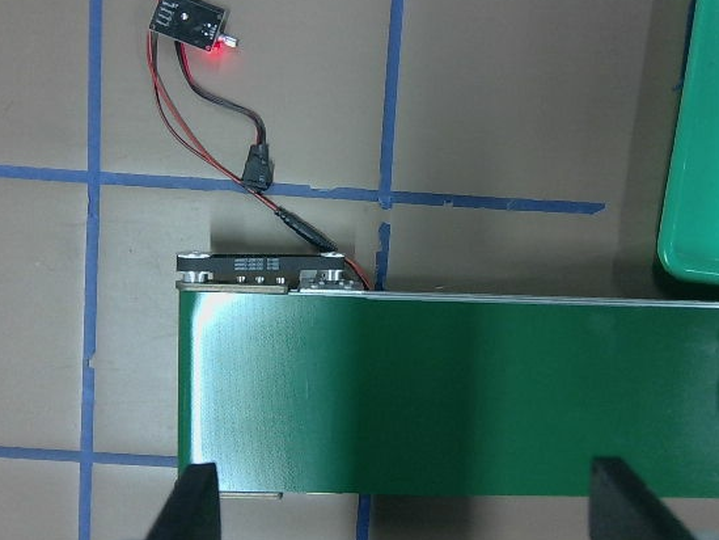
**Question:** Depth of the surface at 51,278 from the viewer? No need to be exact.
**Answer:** Somewhere near 50 centimeters.

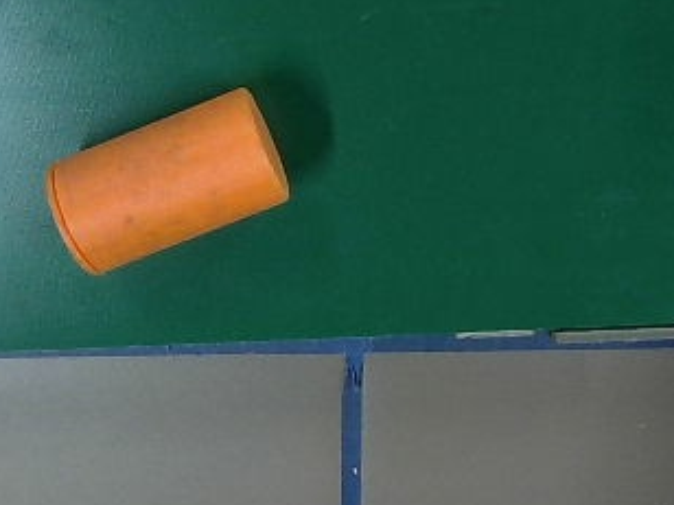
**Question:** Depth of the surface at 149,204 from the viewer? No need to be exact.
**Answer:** Somewhere near 37 centimeters.

